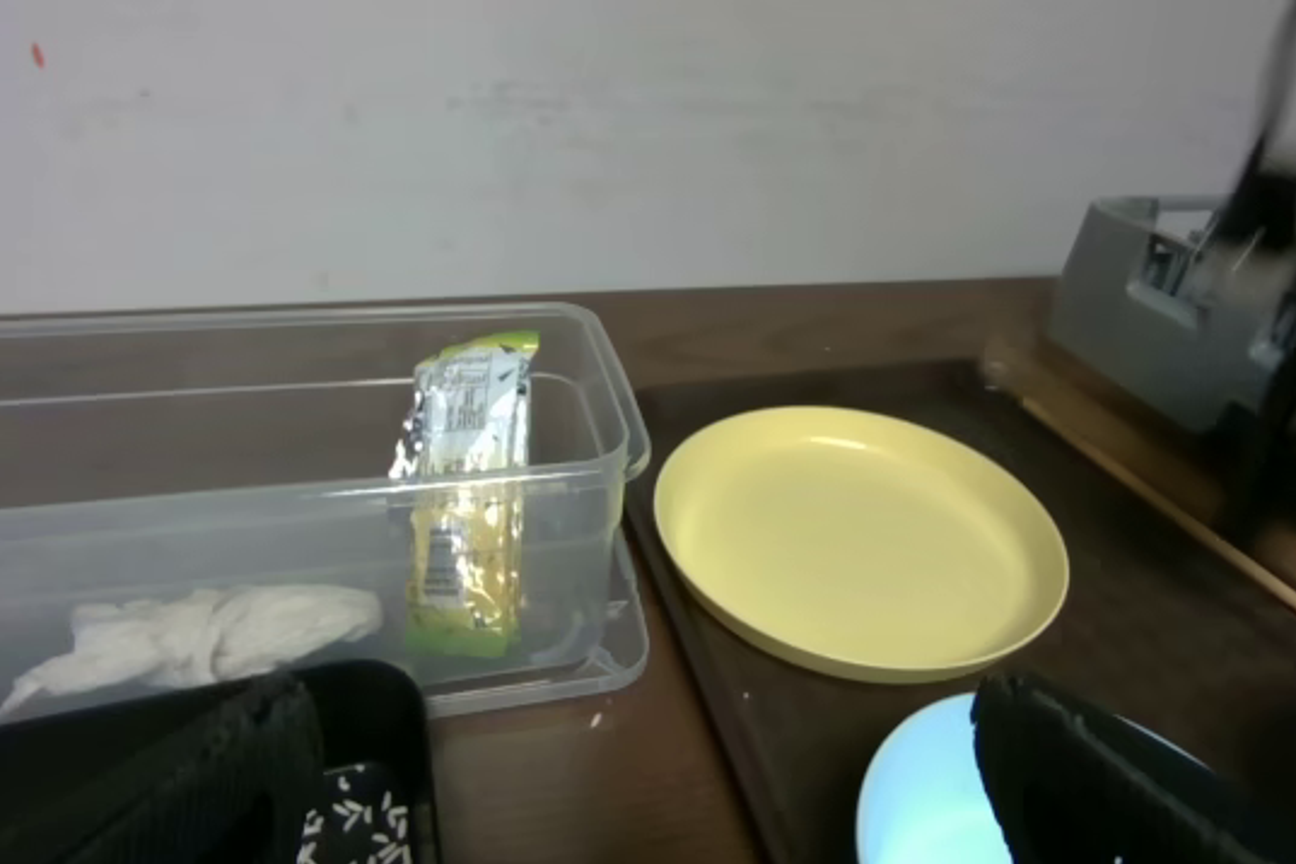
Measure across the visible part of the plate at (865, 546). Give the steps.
Real size ≈ 17.9 cm
Opposite edges: (657, 495), (1062, 596)
Size in pixels = √((1062 − 657)² + (596 − 495)²) = 417 px
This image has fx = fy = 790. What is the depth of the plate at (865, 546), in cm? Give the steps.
Depth = focal length × real size / size in pixels = 790 × 17.9 / 417 = 33.9 cm
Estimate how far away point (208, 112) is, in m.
0.499
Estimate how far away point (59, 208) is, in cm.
51.0
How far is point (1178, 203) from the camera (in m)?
0.581
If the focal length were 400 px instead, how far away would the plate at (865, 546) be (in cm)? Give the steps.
Depth = focal length × real size / size in pixels = 400 × 17.9 / 417 = 17.2 cm
